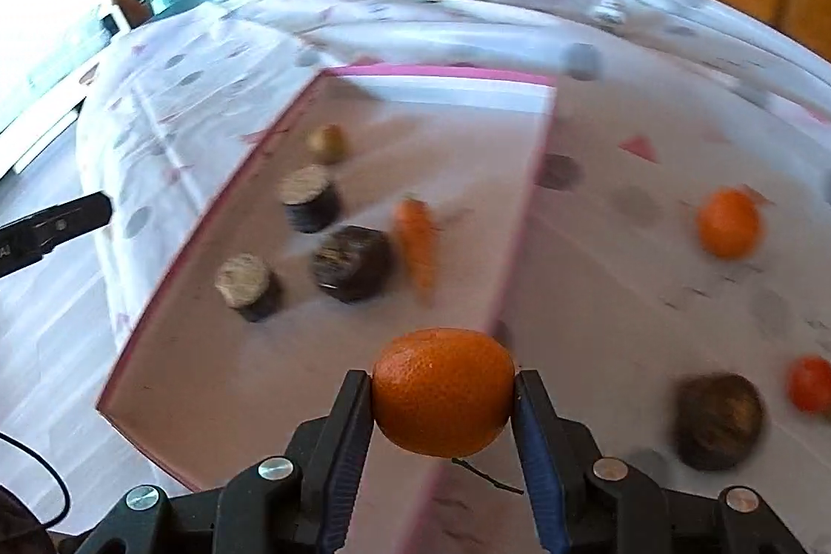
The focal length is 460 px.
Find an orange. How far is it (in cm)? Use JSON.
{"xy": [441, 384], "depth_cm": 10.6}
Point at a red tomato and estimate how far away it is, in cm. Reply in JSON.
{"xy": [815, 386], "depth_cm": 16.0}
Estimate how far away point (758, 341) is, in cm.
19.7
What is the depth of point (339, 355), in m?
0.223
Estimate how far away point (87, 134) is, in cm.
47.0
